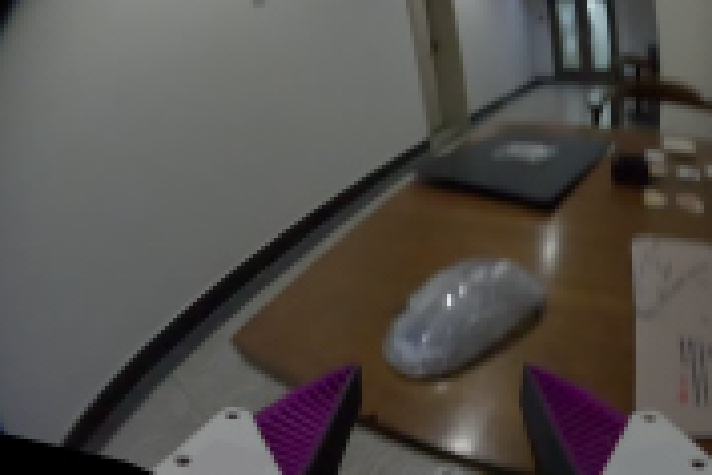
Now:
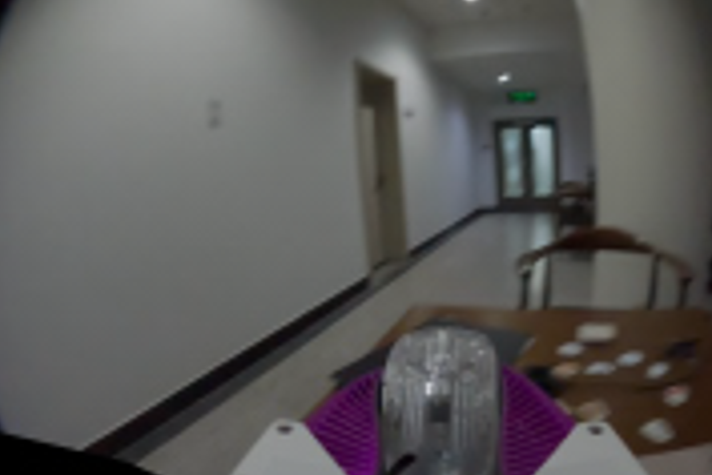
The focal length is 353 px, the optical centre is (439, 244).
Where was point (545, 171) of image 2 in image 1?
[602, 44]
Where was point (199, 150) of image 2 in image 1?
[245, 28]
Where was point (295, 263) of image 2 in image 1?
[354, 127]
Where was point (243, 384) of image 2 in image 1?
[304, 251]
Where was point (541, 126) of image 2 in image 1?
[596, 0]
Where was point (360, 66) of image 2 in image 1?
out of view
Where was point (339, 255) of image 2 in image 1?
[398, 118]
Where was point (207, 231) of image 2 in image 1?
[260, 102]
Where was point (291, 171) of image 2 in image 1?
[343, 37]
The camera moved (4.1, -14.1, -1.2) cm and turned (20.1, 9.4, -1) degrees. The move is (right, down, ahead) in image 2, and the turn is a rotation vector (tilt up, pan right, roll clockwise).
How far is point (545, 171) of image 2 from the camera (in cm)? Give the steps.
In image 1: (602, 44)
Lens distortion: too large to triangulate
Depth by eye ≈ 663.5 cm
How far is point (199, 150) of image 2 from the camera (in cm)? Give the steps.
In image 1: (245, 28)
Lens distortion: too large to triangulate
Depth by eye ≈ 145.4 cm
